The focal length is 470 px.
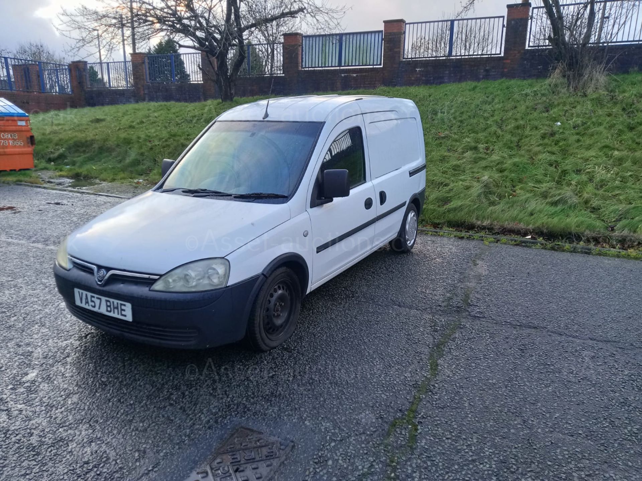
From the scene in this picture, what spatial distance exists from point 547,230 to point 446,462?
214 inches

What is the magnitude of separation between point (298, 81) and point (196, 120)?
455cm

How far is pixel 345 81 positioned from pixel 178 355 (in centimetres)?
1497

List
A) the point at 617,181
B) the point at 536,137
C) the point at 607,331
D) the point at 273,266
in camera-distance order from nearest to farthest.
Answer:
the point at 273,266 → the point at 607,331 → the point at 617,181 → the point at 536,137

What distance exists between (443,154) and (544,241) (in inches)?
153

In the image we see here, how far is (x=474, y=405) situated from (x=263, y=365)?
1474 mm

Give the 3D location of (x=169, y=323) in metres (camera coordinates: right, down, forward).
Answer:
(-0.98, 0.54, 3.01)

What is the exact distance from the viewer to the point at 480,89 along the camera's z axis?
45.1ft

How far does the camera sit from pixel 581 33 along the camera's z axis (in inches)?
489

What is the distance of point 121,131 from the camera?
15281mm

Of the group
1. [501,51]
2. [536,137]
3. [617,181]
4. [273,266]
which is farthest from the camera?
[501,51]

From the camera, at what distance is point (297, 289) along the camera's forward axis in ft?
12.4

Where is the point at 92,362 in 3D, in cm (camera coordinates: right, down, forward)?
(-168, 90, 343)

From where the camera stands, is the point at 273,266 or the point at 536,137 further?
the point at 536,137

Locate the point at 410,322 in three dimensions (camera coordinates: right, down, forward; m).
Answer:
(0.80, 0.74, 4.18)

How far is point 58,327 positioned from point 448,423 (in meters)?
3.24

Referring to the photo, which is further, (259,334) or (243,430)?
(259,334)

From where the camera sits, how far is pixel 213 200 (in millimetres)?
3785

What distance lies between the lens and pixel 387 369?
11.2 ft

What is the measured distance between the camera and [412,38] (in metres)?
16.4

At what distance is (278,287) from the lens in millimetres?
3586

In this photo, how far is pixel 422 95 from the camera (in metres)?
13.9

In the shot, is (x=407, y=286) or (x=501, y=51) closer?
(x=407, y=286)
